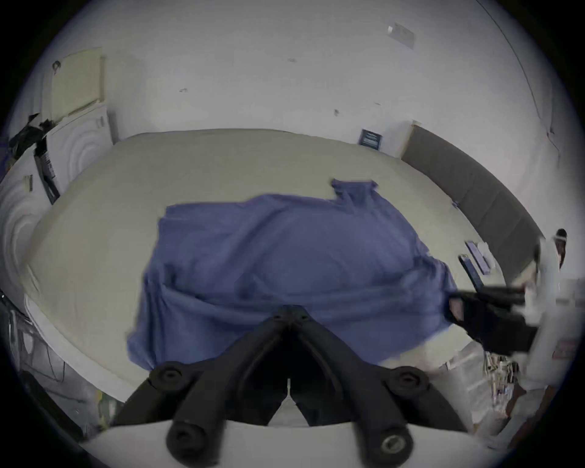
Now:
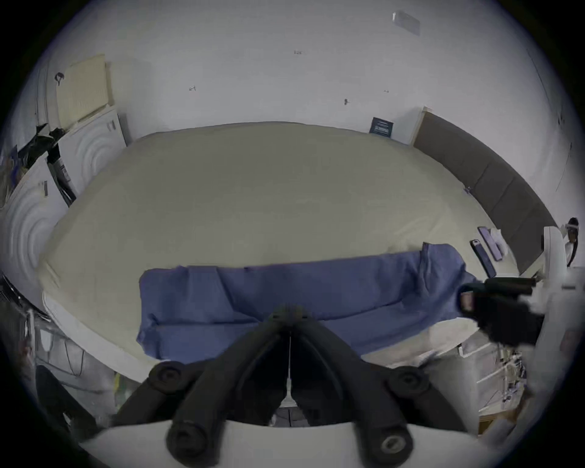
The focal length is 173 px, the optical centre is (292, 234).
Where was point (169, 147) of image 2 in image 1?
[156, 149]
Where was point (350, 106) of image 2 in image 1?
[340, 117]
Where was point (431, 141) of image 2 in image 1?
[419, 154]
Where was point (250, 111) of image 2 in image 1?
[240, 116]
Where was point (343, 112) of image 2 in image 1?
[332, 123]
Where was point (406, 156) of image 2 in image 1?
[395, 169]
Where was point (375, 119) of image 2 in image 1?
[364, 131]
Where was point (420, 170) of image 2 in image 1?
[408, 183]
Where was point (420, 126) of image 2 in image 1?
[409, 140]
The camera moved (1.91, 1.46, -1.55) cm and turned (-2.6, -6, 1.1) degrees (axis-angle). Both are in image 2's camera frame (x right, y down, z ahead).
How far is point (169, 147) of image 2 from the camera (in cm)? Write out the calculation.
Same point in image 1: (156, 149)
Lens distortion: too large to triangulate
Depth ≈ 62.0 cm
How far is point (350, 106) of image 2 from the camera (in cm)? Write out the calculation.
Same point in image 1: (340, 117)
Lens distortion: too large to triangulate
Depth ≈ 88.3 cm
